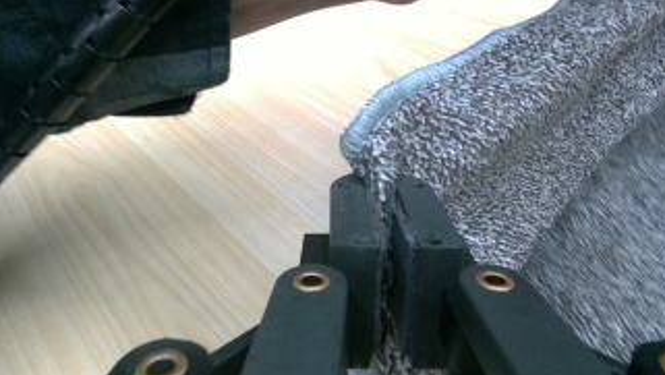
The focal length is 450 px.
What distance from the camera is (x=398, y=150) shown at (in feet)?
0.36

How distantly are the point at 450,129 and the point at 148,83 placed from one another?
3.62 inches

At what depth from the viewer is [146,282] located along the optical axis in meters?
0.18

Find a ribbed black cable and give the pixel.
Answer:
[11,129]

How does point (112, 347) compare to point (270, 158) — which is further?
point (270, 158)

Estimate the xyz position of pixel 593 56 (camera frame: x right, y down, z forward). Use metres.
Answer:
(0.084, -0.042, 0.142)

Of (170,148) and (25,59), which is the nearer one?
(25,59)

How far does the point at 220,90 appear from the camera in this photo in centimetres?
27.1

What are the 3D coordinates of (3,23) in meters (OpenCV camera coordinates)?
(-0.087, -0.043, 0.118)

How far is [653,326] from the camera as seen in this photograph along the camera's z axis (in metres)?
0.16

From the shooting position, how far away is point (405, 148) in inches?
4.33

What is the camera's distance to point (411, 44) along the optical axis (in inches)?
11.85

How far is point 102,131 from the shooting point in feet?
0.81

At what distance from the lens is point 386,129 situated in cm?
11.0

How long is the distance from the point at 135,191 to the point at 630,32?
0.706 feet

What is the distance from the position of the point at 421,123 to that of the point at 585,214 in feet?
0.41

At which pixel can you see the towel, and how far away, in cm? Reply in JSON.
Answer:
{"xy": [543, 106], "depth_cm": 12.7}

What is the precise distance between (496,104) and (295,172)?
0.391ft

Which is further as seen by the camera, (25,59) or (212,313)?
(212,313)
